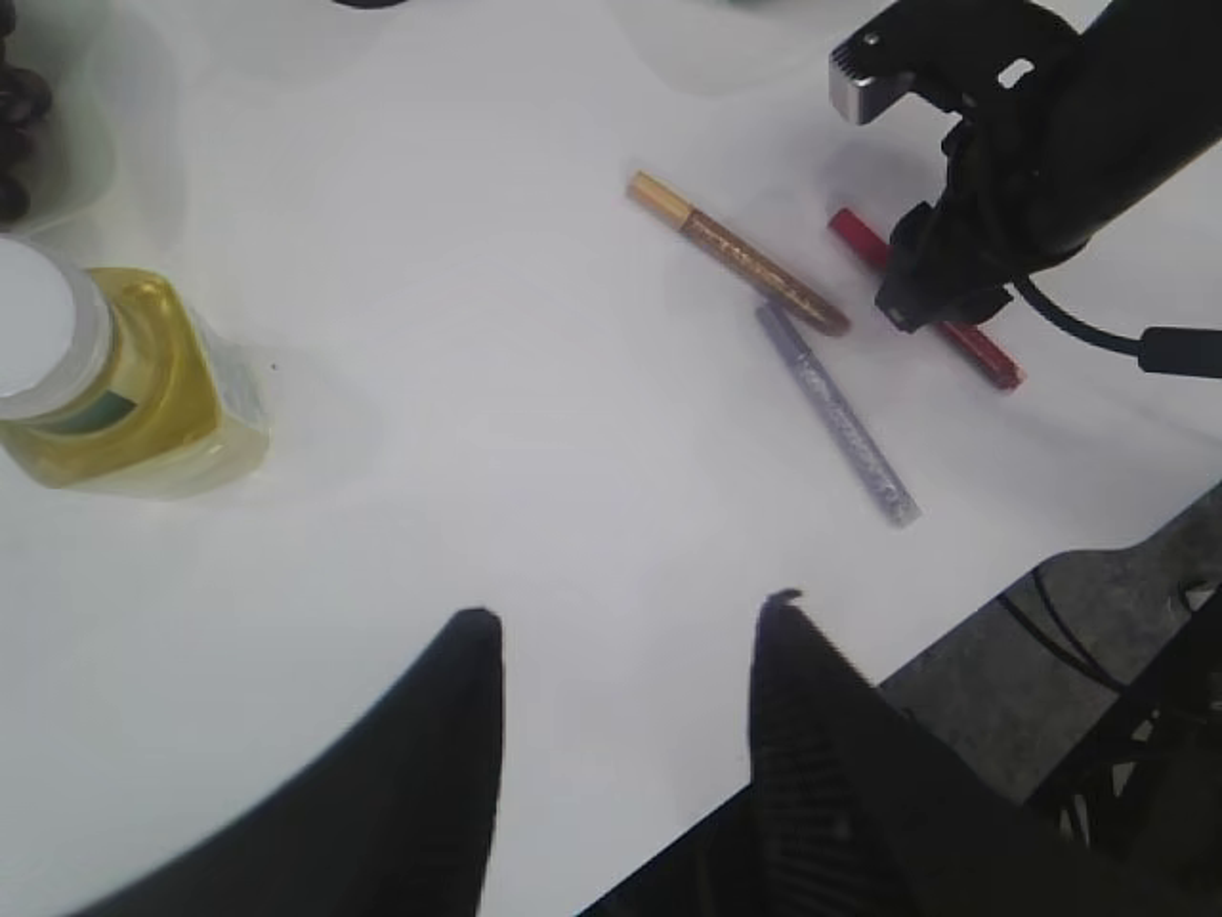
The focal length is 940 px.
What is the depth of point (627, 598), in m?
0.438
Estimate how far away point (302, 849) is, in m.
0.069
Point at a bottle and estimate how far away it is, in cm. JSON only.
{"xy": [125, 400], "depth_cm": 25.4}
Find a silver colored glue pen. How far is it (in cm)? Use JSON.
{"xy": [860, 447], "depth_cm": 46.1}
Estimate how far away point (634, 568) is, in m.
0.440
